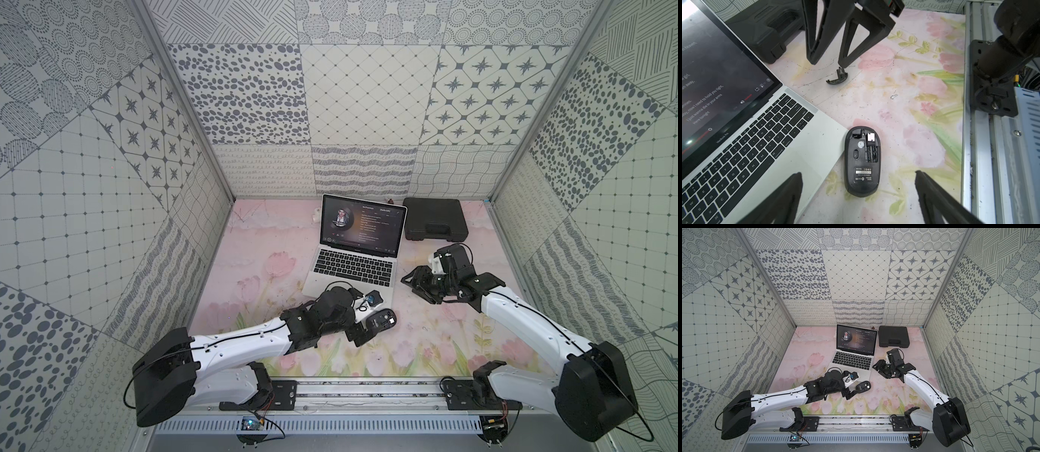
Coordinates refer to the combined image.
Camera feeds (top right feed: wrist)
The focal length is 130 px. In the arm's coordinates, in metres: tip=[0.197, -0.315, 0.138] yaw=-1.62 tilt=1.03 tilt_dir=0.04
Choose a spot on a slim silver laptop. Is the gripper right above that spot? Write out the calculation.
Slim silver laptop: pixel (806, 139)
Where the gripper would land: (868, 186)
Gap right in the image ~ -0.115 m
Gap up in the image ~ 0.071 m
Image right, in the arm's axes = (cos(yaw), sin(yaw)) = (cos(-1.62), sin(-1.62)) = (-0.049, -0.999)
Image up, in the arm's axes = (-sin(yaw), cos(yaw)) = (0.999, -0.049)
Move = gap right * image right + gap up * image up = -0.115 * (-0.049, -0.999) + 0.071 * (0.999, -0.049) = (0.077, 0.111) m
New position = tip + move = (0.197, -0.315) + (0.077, 0.111) = (0.274, -0.204) m
Length of the move = sqrt(0.077**2 + 0.111**2) = 0.135 m
Lined up (within 0.02 m)? 0.135 >= 0.02, so no
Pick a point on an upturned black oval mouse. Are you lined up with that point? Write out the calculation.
Upturned black oval mouse: pixel (862, 163)
Where the gripper would land: (868, 186)
Gap right in the image ~ -0.007 m
Gap up in the image ~ 0.028 m
Image right, in the arm's axes = (cos(yaw), sin(yaw)) = (cos(-1.62), sin(-1.62)) = (-0.049, -0.999)
Image up, in the arm's axes = (-sin(yaw), cos(yaw)) = (0.999, -0.049)
Move = gap right * image right + gap up * image up = -0.007 * (-0.049, -0.999) + 0.028 * (0.999, -0.049) = (0.028, 0.006) m
New position = tip + move = (0.197, -0.315) + (0.028, 0.006) = (0.225, -0.309) m
Length of the move = sqrt(0.028**2 + 0.006**2) = 0.029 m
Lined up (within 0.02 m)? 0.029 >= 0.02, so no
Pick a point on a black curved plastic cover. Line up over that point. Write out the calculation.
Black curved plastic cover: pixel (838, 77)
Where the gripper would land: (868, 186)
Gap right in the image ~ -0.068 m
Gap up in the image ~ 0.220 m
Image right, in the arm's axes = (cos(yaw), sin(yaw)) = (cos(-1.62), sin(-1.62)) = (-0.049, -0.999)
Image up, in the arm's axes = (-sin(yaw), cos(yaw)) = (0.999, -0.049)
Move = gap right * image right + gap up * image up = -0.068 * (-0.049, -0.999) + 0.220 * (0.999, -0.049) = (0.223, 0.057) m
New position = tip + move = (0.197, -0.315) + (0.223, 0.057) = (0.420, -0.258) m
Length of the move = sqrt(0.223**2 + 0.057**2) = 0.230 m
Lined up before moving (within 0.02 m)? 0.230 >= 0.02, so no
